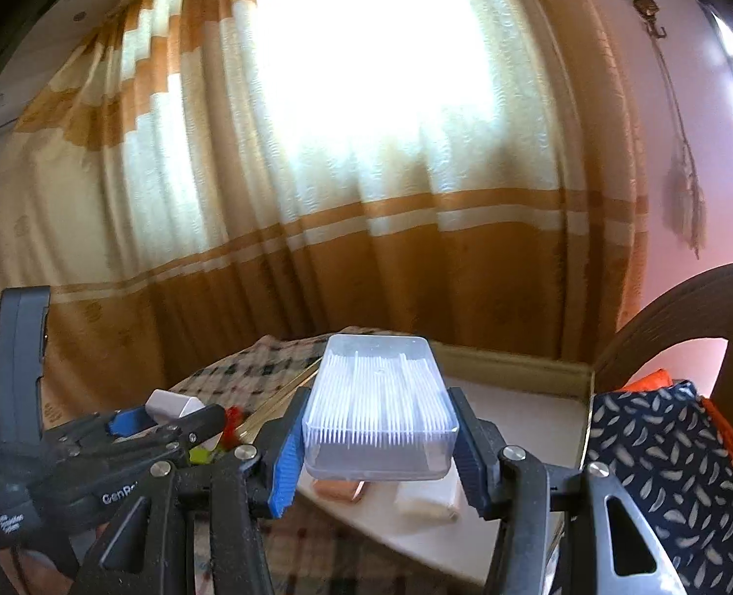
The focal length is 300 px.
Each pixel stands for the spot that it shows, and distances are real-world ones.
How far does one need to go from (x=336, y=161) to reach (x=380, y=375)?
22.83 inches

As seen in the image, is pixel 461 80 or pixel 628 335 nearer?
pixel 628 335

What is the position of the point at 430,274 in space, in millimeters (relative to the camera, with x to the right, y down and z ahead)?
(125, -45, 581)

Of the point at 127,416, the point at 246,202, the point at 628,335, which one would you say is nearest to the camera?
the point at 127,416

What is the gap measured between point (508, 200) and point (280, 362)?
0.490 metres

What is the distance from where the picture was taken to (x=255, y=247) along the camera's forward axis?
73.1cm

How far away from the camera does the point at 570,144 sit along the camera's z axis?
313 millimetres

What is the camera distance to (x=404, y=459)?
86mm

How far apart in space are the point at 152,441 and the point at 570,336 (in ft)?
1.807

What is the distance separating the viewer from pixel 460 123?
1.442 ft

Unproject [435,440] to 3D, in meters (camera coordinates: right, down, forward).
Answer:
(0.021, 0.044, 0.084)

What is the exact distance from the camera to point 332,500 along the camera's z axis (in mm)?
205

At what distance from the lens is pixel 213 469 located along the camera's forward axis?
0.203ft

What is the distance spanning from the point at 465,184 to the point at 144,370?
1.378 meters

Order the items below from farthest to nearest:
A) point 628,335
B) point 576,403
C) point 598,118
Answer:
1. point 628,335
2. point 598,118
3. point 576,403

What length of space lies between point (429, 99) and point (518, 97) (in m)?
0.148

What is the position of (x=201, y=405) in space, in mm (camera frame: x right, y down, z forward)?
(-104, 66, 159)

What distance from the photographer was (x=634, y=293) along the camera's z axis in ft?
1.173

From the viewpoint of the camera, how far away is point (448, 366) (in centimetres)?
31.2

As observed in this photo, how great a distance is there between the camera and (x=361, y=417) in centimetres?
9.1

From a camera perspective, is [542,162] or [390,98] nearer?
[542,162]

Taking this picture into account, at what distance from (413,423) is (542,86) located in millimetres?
478

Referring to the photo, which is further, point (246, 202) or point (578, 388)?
point (246, 202)
